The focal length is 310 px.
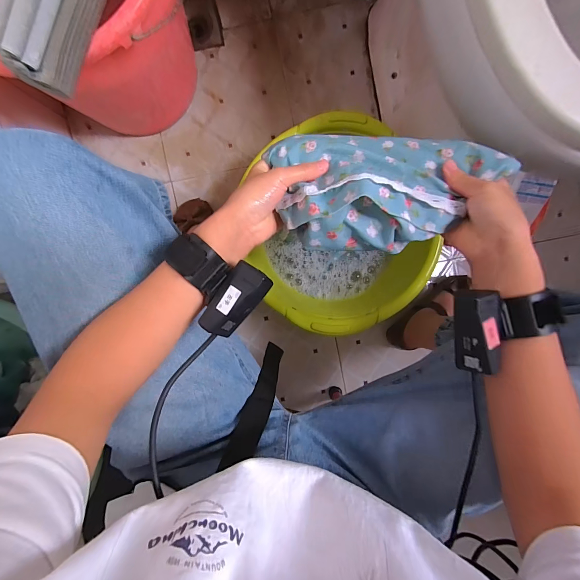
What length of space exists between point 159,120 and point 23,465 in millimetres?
650

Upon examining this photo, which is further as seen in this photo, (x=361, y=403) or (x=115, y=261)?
(x=361, y=403)

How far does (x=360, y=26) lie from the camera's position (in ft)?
2.176

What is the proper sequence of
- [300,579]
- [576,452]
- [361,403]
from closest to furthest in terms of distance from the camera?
[300,579]
[576,452]
[361,403]

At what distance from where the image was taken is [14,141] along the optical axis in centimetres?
24.9

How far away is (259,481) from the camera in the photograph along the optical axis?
0.258 meters

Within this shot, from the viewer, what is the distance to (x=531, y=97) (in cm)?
28.8

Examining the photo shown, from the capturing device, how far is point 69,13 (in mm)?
331

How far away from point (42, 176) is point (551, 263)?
91.5 cm

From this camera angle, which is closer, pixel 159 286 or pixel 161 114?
pixel 159 286

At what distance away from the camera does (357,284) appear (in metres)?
0.656

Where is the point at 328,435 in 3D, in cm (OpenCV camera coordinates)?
(4.9, 18.2, 38.6)

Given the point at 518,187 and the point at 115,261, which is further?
the point at 518,187

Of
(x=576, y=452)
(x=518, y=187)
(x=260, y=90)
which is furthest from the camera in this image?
(x=260, y=90)

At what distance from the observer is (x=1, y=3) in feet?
0.999

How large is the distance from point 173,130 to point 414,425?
2.397 ft

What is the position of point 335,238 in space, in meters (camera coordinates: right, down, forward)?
(0.046, -0.051, 0.305)

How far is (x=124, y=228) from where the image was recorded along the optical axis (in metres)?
0.303

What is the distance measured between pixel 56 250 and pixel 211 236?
12.6 cm

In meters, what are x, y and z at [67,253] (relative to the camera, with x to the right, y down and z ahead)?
(-0.188, -0.031, 0.260)

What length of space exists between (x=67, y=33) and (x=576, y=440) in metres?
0.626

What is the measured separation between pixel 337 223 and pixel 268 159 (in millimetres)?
102

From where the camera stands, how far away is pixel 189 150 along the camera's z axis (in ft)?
2.279
